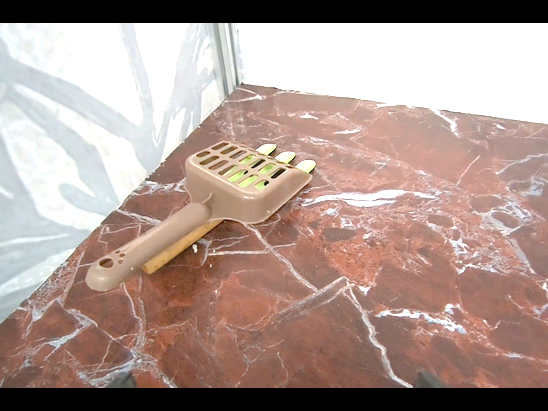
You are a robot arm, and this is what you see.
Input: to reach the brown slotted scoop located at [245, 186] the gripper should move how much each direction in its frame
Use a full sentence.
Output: To bring the fingertips to the brown slotted scoop located at [245, 186], the gripper must move 23 mm to the left, 21 mm up and 143 mm forward.
